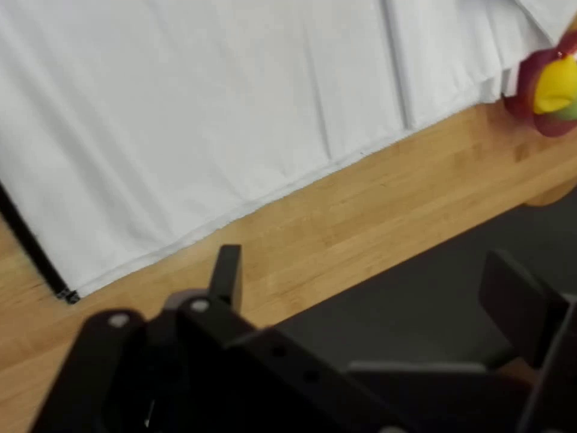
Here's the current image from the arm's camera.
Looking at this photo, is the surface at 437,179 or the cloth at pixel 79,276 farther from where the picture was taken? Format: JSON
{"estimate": "surface at 437,179"}
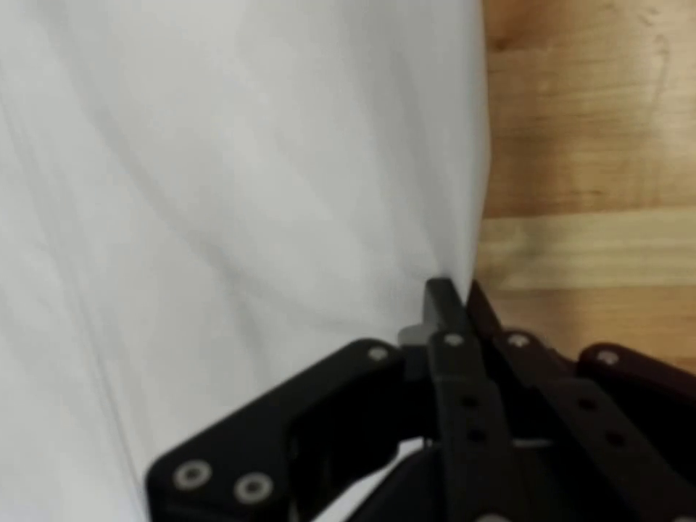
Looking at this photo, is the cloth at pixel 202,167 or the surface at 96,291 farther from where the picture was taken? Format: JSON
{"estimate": "surface at 96,291"}
